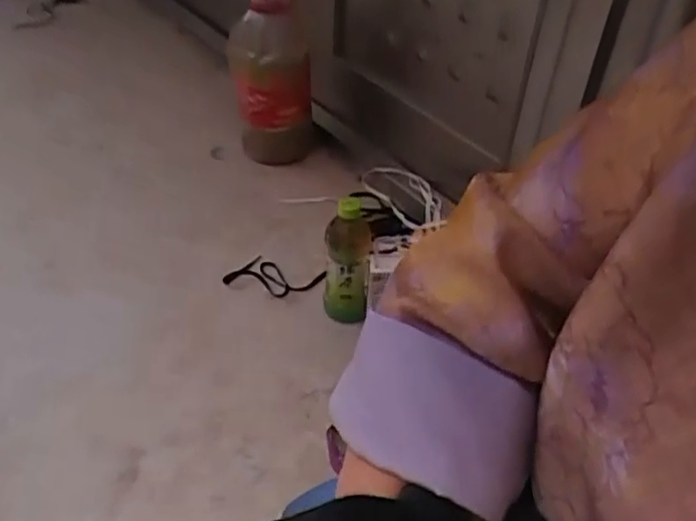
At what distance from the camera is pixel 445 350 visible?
0.271 meters

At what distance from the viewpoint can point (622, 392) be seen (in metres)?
0.239

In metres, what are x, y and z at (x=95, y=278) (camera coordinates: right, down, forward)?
(-0.460, 0.033, 1.199)

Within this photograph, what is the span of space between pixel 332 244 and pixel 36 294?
59.5 cm

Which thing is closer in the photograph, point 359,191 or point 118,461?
point 118,461

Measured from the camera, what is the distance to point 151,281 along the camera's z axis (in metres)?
1.201

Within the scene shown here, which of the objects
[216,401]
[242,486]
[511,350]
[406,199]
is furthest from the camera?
[406,199]

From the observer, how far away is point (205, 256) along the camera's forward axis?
118.0cm

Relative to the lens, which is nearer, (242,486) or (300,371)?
(242,486)

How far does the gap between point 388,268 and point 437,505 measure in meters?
0.760

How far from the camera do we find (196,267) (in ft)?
3.814

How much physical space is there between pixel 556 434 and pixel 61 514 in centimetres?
74.2

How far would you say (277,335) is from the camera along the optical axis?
1091 mm

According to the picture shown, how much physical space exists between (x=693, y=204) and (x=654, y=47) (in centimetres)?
47.2

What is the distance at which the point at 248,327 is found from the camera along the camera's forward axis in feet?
3.574

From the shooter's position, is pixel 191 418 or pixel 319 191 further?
pixel 319 191

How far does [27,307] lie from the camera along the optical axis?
4.040 feet

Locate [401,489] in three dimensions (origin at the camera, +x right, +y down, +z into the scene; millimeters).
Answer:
(21, 89, 255)

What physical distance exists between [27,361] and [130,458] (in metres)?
0.339

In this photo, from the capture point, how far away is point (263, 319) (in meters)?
1.106

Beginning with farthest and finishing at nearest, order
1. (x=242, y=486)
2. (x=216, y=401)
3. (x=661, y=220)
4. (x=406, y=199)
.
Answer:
(x=406, y=199)
(x=216, y=401)
(x=242, y=486)
(x=661, y=220)

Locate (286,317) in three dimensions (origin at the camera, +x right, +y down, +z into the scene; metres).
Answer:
(-0.104, 0.097, 1.114)

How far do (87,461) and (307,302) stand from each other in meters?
0.438
